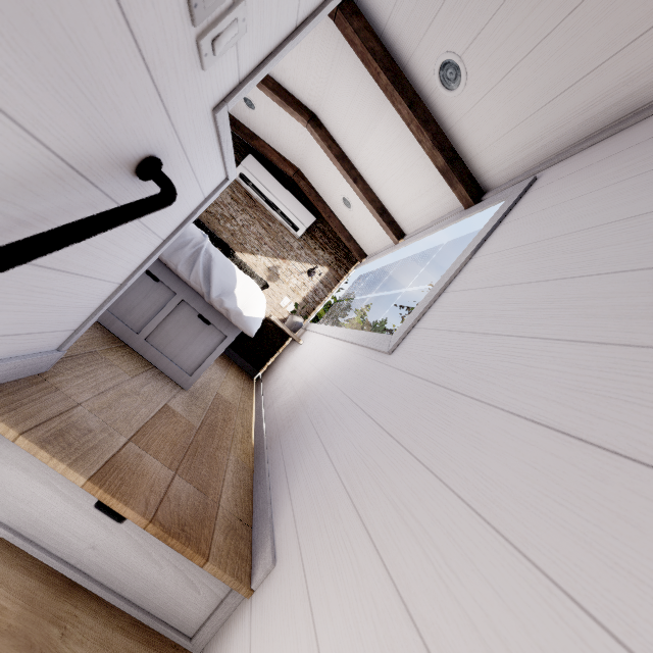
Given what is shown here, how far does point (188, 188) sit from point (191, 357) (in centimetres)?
127

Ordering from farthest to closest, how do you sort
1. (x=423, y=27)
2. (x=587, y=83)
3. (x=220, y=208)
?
(x=220, y=208) → (x=423, y=27) → (x=587, y=83)

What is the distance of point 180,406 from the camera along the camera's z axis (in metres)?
1.79

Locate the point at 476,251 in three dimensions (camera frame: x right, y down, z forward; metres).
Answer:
(0.72, -0.36, 1.57)

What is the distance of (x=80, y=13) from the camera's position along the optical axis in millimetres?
430

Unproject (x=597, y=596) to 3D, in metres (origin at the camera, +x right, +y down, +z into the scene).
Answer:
(0.35, 0.35, 0.43)

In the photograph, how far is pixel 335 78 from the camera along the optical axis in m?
2.46

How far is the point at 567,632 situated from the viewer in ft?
1.40

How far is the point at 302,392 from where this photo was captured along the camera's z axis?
2.19m

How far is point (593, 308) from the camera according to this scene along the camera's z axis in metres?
0.77

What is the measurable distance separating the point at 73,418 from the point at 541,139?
7.62ft

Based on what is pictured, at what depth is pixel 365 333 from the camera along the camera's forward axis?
6.44 feet

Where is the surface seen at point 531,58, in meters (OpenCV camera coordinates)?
(0.89, -1.16, 1.42)

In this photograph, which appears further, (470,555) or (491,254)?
(491,254)

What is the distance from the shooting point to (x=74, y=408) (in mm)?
1122

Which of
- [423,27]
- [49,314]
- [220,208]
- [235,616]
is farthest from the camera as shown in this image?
[220,208]

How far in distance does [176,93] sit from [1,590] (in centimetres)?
124

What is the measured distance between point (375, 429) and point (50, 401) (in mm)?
1081

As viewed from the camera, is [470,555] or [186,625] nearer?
[470,555]

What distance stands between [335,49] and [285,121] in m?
1.25

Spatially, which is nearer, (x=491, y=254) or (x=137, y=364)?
(x=491, y=254)

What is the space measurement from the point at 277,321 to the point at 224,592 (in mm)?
2633

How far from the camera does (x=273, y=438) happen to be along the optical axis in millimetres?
1970
